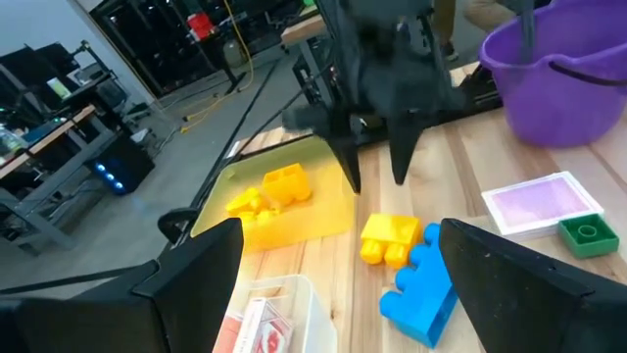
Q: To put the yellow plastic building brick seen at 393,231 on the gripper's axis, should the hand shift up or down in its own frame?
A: In the tool frame, the vertical direction toward the yellow plastic building brick seen at 393,231 is down.
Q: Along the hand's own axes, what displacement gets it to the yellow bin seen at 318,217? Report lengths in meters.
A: In the gripper frame, the offset from the fingertips to the yellow bin seen at 318,217 is 0.007 m to the left, 0.140 m down and 0.291 m forward.
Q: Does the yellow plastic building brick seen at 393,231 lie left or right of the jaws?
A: In the photo, the yellow plastic building brick seen at 393,231 is found to the right of the gripper.
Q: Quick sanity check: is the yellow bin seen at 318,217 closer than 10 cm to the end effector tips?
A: nope
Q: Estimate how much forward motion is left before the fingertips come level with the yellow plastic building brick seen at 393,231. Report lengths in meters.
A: The approach depth from the fingertips to the yellow plastic building brick seen at 393,231 is about 0.235 m.
